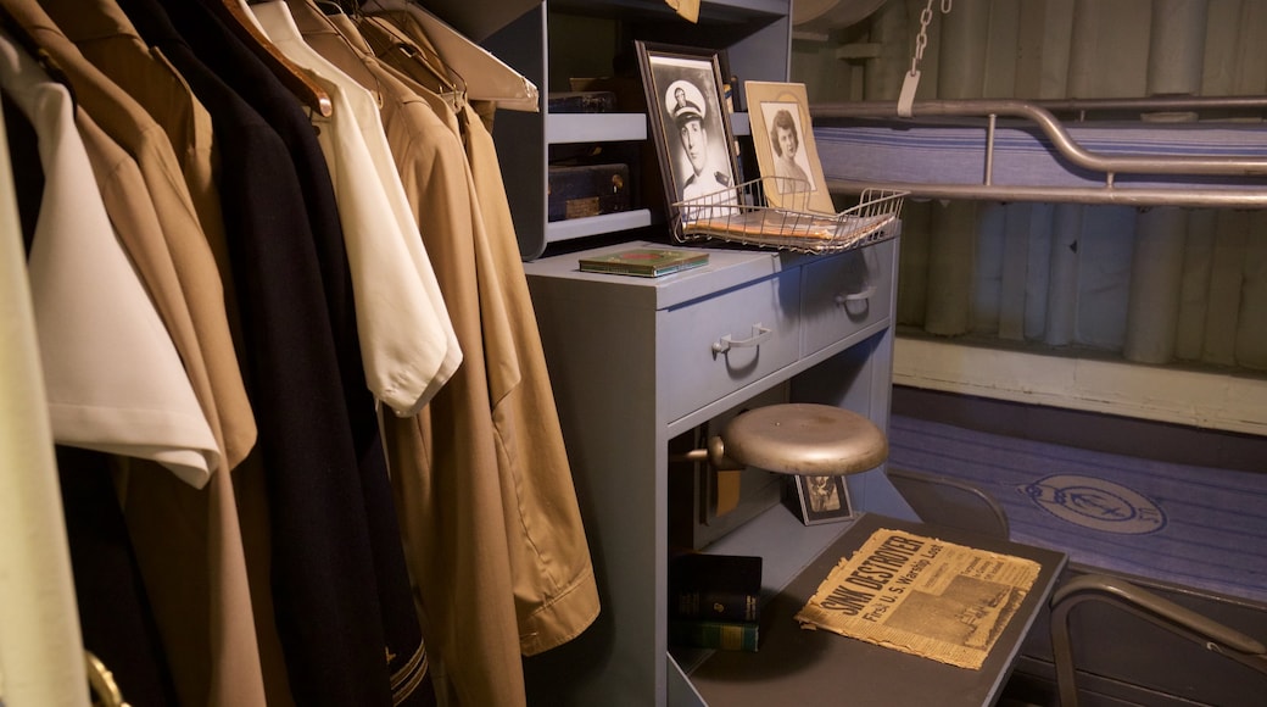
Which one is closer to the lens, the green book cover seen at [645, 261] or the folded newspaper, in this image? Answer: the green book cover
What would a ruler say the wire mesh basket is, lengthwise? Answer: approx. 0.36 metres
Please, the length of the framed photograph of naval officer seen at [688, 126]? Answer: approx. 0.29 metres
